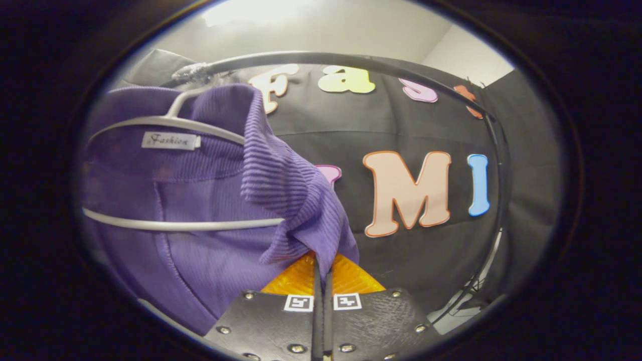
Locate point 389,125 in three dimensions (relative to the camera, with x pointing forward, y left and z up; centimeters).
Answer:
(49.5, -23.8, 23.9)

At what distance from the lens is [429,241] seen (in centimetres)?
44.7

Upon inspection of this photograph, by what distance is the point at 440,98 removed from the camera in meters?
0.508

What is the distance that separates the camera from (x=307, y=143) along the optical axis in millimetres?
514

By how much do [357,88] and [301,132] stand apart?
12.66 inches

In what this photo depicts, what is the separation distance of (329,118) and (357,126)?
0.345ft

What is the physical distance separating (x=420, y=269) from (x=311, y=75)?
1013 mm

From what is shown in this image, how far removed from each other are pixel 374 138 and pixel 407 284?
2.056 feet

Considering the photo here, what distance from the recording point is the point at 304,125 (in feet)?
1.714

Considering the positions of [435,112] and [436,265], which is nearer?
[436,265]

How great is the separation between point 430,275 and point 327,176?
60.6 cm

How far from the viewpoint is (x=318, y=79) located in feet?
1.820

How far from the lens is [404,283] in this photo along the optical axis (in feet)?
1.437

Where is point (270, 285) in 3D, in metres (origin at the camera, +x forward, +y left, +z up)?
(0.079, 0.033, -0.073)

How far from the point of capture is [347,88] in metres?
0.538

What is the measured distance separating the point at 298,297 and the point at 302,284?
0.019 m

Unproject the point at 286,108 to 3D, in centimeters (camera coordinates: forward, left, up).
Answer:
(53.8, 13.8, 33.0)

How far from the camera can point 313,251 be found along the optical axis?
0.408 feet

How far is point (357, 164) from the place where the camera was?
0.485 m

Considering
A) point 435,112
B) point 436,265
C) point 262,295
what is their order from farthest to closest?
point 435,112 → point 436,265 → point 262,295

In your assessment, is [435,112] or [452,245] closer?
[452,245]

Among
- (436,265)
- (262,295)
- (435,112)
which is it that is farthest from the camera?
(435,112)

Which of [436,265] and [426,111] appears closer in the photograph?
[436,265]
